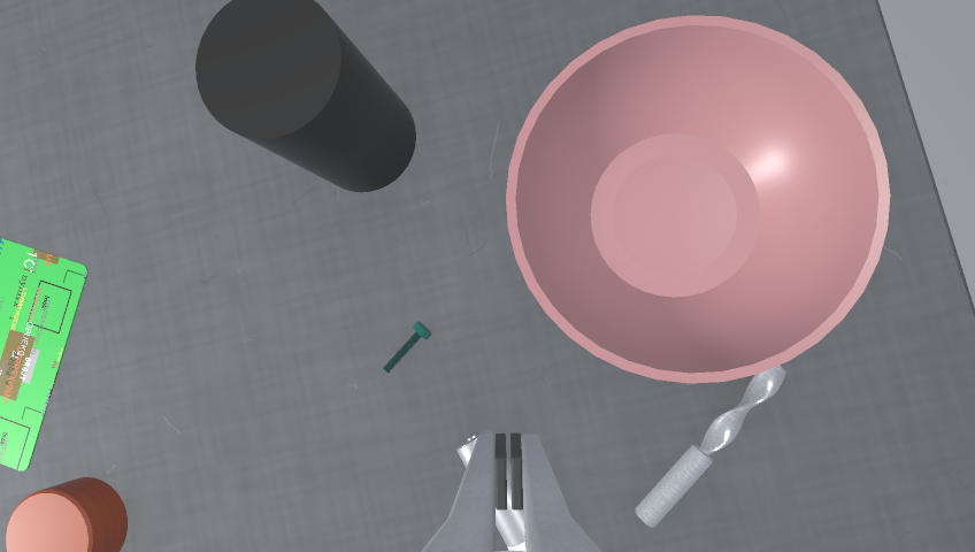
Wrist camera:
[INFO] pre-approach end effector alignment for the bowl located at [698, 199]: Right by 6.6 cm, then up by 5.7 cm.
[INFO] pre-approach end effector alignment for the bolt located at [408, 345]: Left by 3.5 cm, then up by 0.5 cm.
[INFO] pre-approach end effector alignment for the cylinder located at [69, 519]: Left by 15.7 cm, then down by 5.7 cm.
[INFO] pre-approach end effector alignment for the cylinder located at [304, 92]: Left by 5.4 cm, then up by 8.8 cm.
[INFO] forward distance from the fingertips along the approach axis to the cylinder located at [69, 519]: 6.8 cm.
[INFO] the drill bit located at [708, 446] L/R of the gripper: Right.
